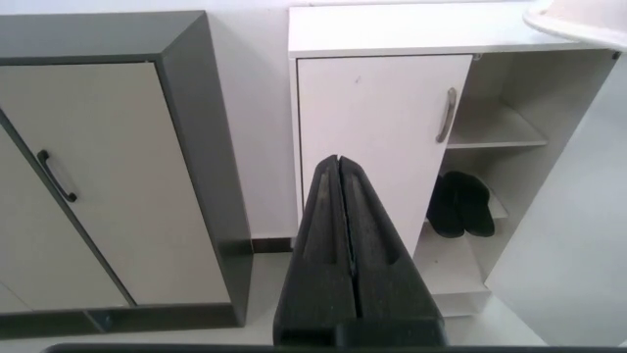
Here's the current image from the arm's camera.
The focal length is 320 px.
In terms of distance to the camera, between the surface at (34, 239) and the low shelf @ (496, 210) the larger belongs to the low shelf @ (496, 210).
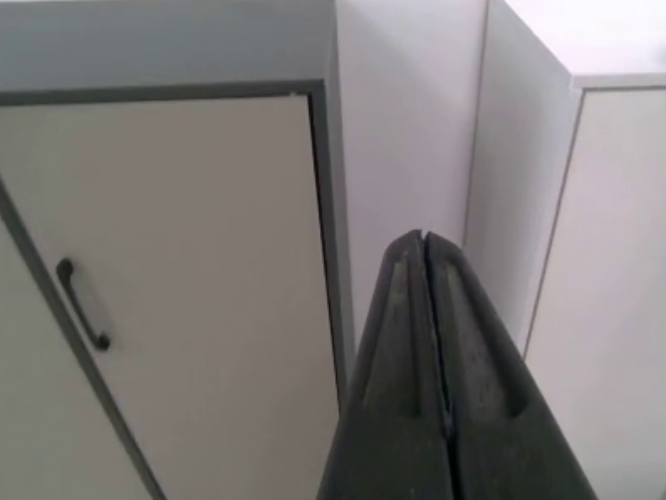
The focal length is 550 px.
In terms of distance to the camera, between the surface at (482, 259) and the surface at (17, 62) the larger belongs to the surface at (482, 259).
